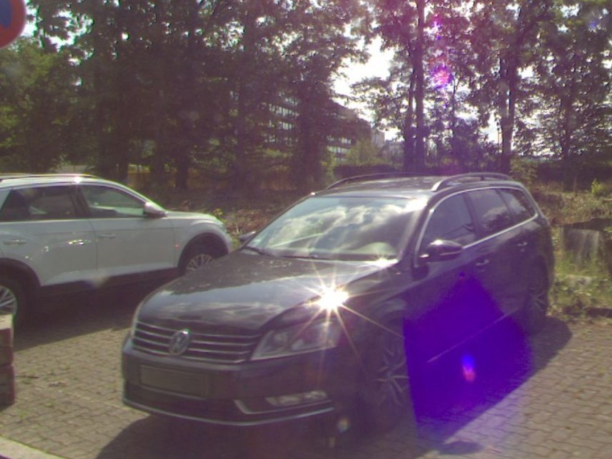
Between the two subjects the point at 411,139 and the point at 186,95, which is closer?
the point at 411,139

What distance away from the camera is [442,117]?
51785mm

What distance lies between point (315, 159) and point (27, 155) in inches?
927

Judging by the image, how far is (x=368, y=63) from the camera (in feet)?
199

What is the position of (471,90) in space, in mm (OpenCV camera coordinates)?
(11927, -9606, 48888)

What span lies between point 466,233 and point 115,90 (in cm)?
5325

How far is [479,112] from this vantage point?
47.2 meters

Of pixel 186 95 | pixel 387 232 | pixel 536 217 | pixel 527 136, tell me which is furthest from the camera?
pixel 186 95

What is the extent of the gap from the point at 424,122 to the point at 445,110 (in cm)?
188

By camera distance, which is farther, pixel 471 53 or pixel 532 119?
pixel 471 53

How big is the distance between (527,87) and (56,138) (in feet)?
120

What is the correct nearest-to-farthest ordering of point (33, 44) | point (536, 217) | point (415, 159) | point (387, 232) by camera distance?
point (33, 44) → point (387, 232) → point (536, 217) → point (415, 159)

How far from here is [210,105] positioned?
55.2 metres

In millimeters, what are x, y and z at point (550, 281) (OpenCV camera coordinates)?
(2514, 533, 6948)

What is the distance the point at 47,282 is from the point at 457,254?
472cm

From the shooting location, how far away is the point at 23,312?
25.4 feet

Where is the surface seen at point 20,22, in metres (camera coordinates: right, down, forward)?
(-2.02, -1.46, 5.49)

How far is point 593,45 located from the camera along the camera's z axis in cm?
4297

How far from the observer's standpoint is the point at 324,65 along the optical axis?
52584 millimetres

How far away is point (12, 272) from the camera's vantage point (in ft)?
25.4

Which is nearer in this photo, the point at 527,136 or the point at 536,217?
the point at 536,217

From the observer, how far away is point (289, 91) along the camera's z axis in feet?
184

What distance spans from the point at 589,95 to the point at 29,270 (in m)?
48.6
